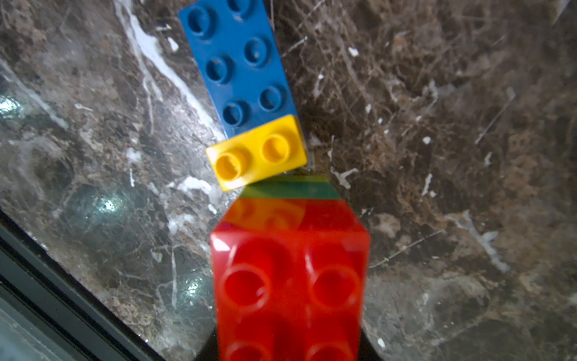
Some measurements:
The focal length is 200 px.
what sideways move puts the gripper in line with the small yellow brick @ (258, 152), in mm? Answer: left 11 millimeters
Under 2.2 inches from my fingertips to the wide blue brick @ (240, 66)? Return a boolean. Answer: false
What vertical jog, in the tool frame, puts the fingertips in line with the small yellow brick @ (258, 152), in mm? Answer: up 63 millimeters
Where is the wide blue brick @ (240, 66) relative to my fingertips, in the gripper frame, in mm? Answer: left 19 millimeters, up 89 millimeters, forward 26 millimeters
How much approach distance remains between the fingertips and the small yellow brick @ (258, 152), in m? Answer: 0.008 meters
